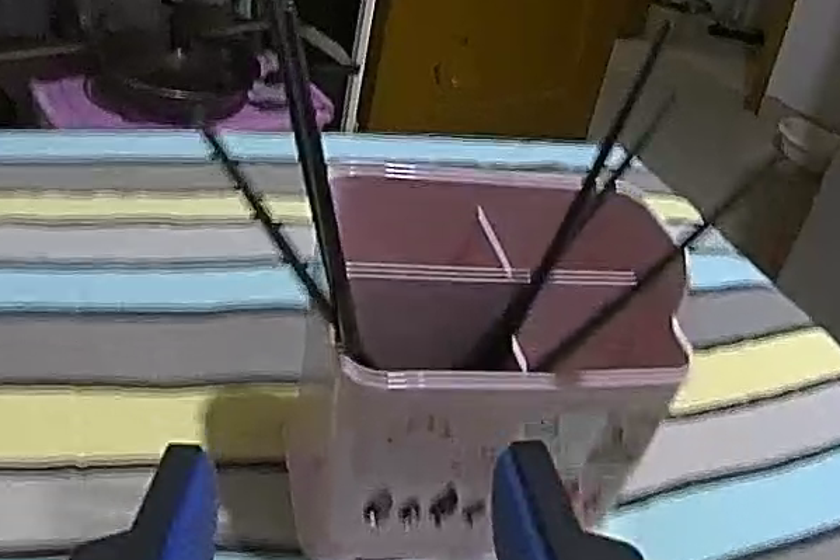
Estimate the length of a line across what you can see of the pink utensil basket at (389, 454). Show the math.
True size ≈ 16.8 cm
Opposite edges: (479, 558), (499, 173)
Apparent size = √((499 - 479)² + (558 - 173)²) = 386 px
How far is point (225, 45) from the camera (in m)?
1.615
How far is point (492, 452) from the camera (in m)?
0.325
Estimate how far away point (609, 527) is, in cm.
38.4
